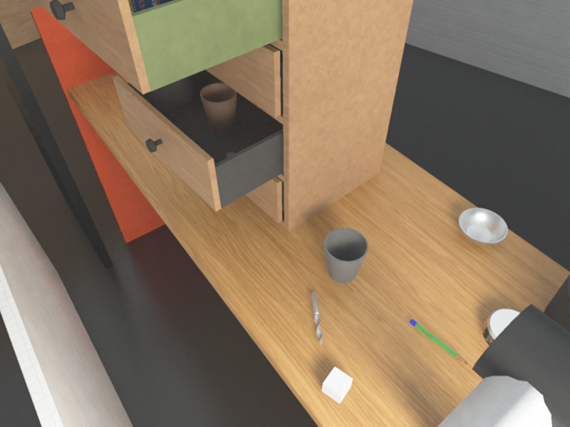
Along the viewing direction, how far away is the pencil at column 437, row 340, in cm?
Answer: around 83.0 cm
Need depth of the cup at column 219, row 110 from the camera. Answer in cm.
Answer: around 94.1 cm
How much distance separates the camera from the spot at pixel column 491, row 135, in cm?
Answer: around 246.9 cm
